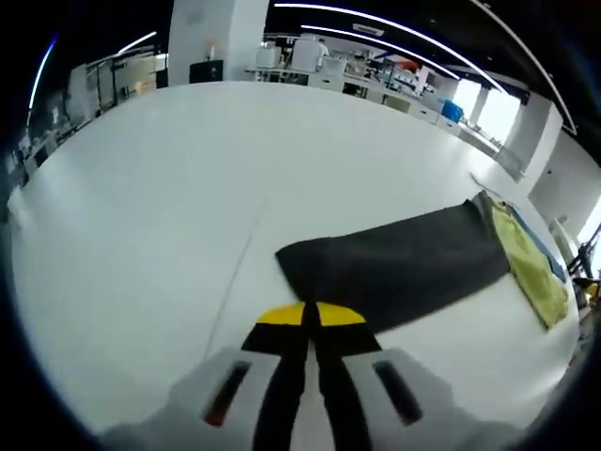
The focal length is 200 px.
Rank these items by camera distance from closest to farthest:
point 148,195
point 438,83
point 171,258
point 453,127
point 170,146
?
point 171,258
point 148,195
point 170,146
point 453,127
point 438,83

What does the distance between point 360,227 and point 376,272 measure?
0.054 metres

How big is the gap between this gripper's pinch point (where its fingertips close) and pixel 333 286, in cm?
2.3

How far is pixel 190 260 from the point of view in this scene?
13.7 cm

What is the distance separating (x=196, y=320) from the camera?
106 mm

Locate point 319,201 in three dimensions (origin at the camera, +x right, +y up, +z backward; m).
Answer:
(0.012, 0.019, -0.210)

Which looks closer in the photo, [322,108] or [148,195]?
[148,195]

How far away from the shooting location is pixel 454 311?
13.2 cm

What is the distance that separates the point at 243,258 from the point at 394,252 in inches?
5.17

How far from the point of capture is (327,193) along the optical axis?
22.2 centimetres

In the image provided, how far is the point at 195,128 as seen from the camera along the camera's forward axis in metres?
0.322

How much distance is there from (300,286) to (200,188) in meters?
0.157

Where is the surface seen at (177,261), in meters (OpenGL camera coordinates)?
(-0.108, -0.035, -0.133)

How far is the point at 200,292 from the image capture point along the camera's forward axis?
121mm

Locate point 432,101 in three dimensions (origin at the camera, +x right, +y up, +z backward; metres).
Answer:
(1.798, 1.716, -2.070)

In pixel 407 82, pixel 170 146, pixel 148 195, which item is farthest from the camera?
pixel 407 82

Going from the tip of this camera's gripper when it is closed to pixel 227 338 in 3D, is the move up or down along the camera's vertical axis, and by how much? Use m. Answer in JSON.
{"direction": "down", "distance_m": 0.027}

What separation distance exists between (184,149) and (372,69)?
6347mm

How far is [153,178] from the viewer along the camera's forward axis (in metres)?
0.199

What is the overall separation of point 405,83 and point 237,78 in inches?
199.13

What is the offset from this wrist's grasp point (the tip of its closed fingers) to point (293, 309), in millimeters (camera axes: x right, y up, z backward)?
(-6, -3, 15)

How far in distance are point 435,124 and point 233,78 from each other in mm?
2488

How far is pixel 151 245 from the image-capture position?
137mm

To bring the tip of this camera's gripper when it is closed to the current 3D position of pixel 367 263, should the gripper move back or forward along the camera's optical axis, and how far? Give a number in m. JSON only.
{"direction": "forward", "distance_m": 0.027}

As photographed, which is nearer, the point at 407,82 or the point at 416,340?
the point at 416,340

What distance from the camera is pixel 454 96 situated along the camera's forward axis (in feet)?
13.901

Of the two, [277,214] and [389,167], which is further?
[389,167]
